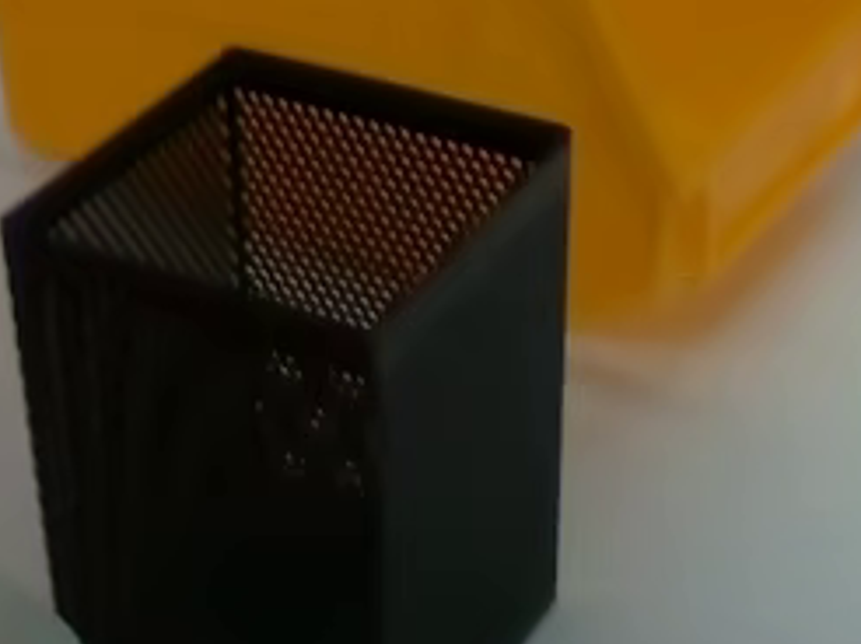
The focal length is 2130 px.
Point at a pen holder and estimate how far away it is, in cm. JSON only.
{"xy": [327, 400], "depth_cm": 32.9}
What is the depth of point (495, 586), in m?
0.392
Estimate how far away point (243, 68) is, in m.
0.392
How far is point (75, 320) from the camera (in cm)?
34.6
